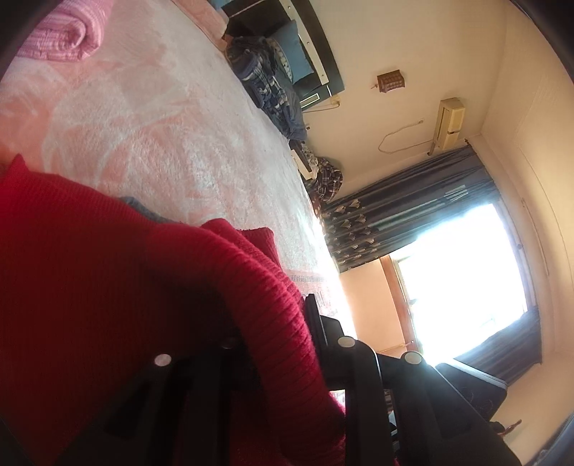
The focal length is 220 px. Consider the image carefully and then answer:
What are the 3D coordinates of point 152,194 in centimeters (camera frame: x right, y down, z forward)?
(-12.5, -4.7, 17.5)

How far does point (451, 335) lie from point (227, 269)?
3.077m

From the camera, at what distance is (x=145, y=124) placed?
0.186 meters

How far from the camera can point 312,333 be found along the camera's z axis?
84 mm

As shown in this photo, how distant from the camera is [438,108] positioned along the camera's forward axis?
1710 millimetres

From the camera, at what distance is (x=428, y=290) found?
2258 mm

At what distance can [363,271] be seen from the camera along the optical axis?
2532 millimetres

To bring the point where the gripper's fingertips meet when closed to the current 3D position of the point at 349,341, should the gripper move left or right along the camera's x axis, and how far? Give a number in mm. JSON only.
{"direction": "right", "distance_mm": 25}

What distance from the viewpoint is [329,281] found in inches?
30.35

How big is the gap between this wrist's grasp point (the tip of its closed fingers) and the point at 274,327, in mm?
60

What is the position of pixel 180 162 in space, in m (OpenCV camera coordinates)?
(-0.128, -0.098, 0.233)

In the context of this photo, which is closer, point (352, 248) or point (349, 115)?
point (349, 115)

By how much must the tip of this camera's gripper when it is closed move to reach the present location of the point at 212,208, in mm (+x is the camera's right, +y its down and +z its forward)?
(-94, -80, 140)

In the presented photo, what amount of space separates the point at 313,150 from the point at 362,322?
1.998 metres

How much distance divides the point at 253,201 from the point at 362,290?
2373 millimetres

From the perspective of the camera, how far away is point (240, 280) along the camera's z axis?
0.263 ft

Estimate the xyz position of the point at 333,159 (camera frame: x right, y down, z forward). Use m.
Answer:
(0.524, -0.942, 2.303)

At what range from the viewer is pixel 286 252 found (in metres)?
0.465

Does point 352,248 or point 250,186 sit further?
point 352,248

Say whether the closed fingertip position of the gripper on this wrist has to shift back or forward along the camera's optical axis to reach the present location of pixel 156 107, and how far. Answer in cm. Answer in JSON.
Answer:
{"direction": "forward", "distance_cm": 7.7}

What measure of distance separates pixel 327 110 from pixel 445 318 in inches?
105.55

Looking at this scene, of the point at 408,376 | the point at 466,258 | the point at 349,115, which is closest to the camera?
the point at 408,376

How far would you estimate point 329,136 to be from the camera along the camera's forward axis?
1963 mm

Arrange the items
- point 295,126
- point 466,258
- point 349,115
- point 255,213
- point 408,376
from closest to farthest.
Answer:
point 408,376 < point 255,213 < point 295,126 < point 349,115 < point 466,258

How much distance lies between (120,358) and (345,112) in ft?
7.064

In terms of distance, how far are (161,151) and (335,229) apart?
8.681ft

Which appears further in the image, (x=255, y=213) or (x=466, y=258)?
(x=466, y=258)
